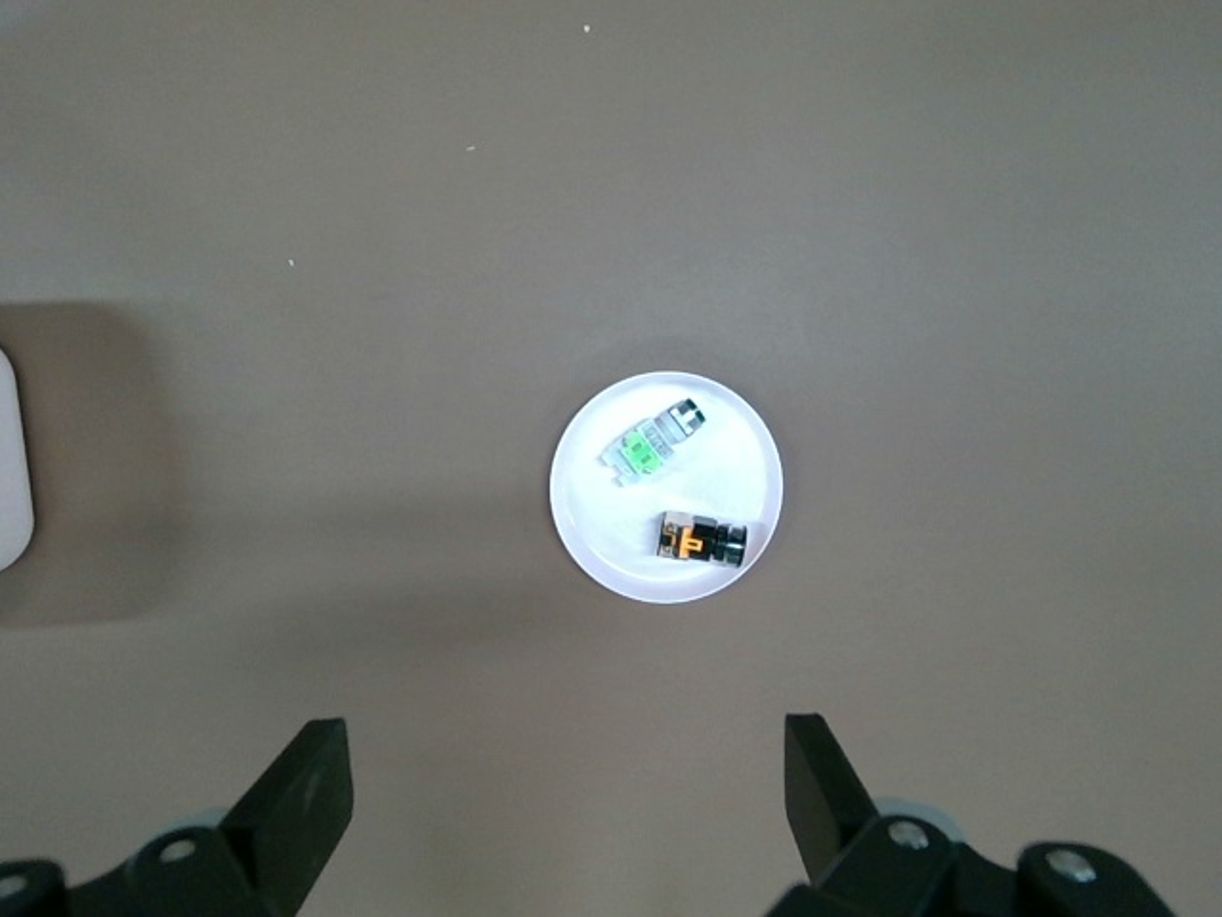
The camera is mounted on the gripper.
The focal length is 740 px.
width of the plate @ (722,476) in inches? Number only. 7.2
